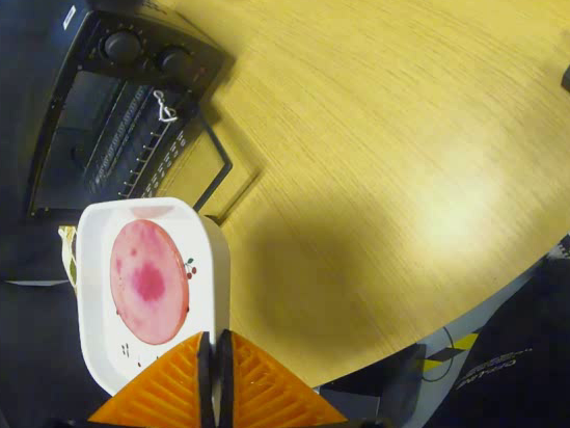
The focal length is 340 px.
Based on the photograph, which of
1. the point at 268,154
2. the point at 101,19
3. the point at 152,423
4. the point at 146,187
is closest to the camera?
the point at 152,423

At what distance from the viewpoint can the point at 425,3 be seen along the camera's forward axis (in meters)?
0.228

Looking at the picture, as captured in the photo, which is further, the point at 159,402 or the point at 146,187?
the point at 146,187

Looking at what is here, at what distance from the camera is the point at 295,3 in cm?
32.7

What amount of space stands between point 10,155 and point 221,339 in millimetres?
839

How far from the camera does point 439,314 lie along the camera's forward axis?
229 mm

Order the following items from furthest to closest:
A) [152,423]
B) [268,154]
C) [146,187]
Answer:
[146,187] → [268,154] → [152,423]

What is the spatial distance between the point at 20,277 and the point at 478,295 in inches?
46.21

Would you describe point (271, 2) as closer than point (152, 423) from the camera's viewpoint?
No

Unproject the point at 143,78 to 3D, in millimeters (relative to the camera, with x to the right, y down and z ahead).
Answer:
(-144, -164, 302)

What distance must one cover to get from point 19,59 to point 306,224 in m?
0.711

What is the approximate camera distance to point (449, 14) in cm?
21.2

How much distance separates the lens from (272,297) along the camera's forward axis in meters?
0.328

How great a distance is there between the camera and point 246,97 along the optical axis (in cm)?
37.1

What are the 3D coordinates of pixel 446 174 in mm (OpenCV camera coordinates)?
(123, -32, 229)

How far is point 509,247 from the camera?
0.660ft

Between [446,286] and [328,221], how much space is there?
0.122 metres

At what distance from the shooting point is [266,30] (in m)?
0.356

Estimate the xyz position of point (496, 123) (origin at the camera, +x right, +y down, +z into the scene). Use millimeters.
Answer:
(161, -72, 201)

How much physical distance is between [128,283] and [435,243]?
21.9 cm

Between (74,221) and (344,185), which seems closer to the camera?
(344,185)

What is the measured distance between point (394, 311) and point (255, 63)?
33.8 cm

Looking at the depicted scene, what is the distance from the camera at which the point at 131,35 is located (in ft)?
0.829
